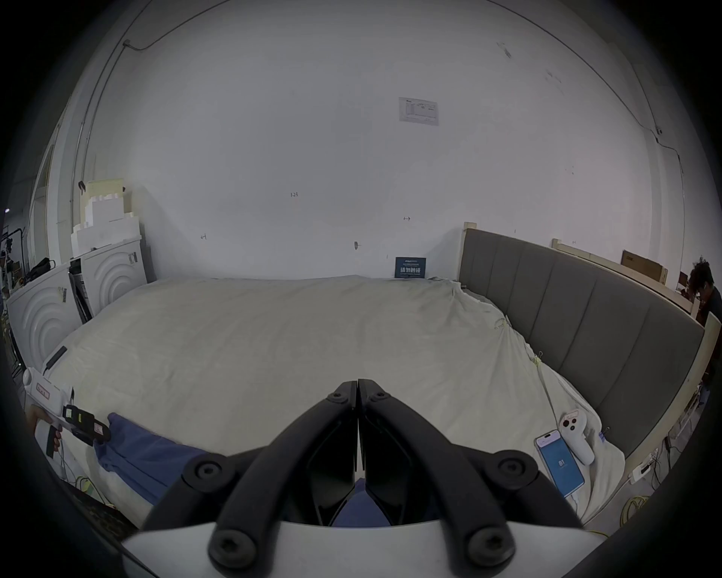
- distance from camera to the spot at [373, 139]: 948mm
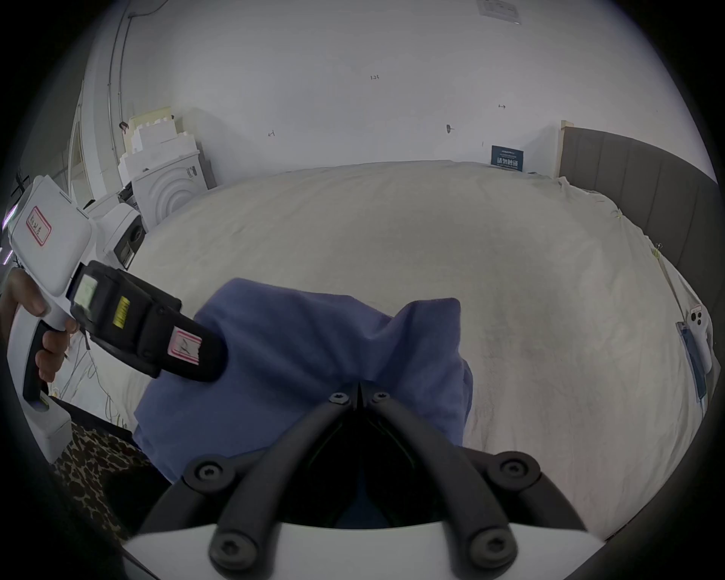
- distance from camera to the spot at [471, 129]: 752mm
